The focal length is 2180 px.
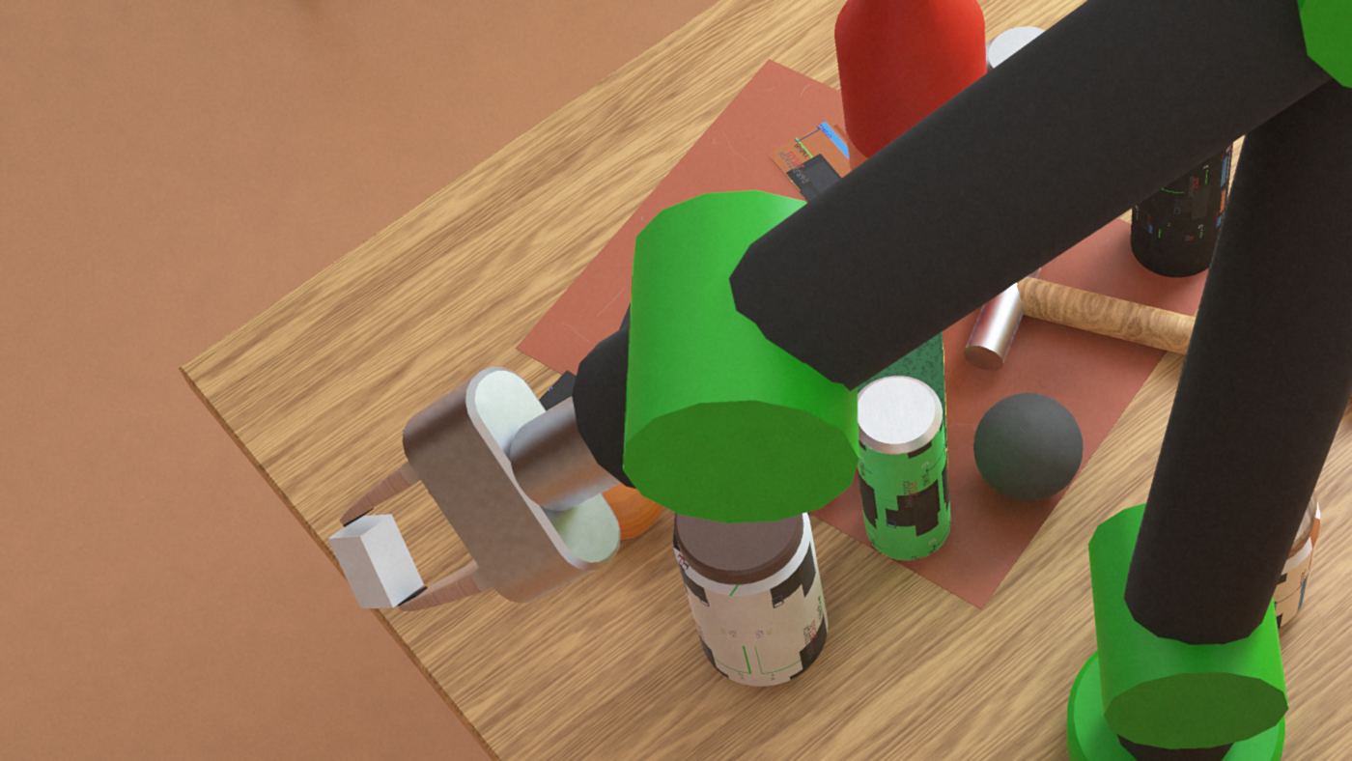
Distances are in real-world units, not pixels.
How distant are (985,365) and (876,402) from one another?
0.18 m

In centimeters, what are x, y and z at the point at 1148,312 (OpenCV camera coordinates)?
(30.2, -4.3, 139.0)

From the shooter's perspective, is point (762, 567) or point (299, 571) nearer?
point (762, 567)

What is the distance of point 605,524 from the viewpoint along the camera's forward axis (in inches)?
38.93

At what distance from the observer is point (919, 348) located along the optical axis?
139.1 cm

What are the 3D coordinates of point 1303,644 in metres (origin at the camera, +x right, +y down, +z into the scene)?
(0.368, 0.155, 1.277)

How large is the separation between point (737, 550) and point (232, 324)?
1.48 meters

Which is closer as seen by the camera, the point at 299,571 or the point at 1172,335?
the point at 1172,335

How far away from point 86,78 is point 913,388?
1.85m

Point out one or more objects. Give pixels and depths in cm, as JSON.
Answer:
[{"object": "jar", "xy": [753, 595], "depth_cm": 121.1}, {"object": "ball", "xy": [1028, 446], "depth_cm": 130.5}]

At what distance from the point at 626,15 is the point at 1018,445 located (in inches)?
60.86

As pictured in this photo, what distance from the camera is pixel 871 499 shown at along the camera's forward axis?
50.99 inches

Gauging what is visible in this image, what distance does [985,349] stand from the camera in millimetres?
1394

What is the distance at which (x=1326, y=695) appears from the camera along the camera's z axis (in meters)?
1.26

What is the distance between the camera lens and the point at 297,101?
2.74 meters

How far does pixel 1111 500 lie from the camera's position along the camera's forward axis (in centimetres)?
134.8

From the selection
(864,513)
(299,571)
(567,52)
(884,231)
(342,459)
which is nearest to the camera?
(884,231)

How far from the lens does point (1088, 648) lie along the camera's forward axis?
51.00 inches
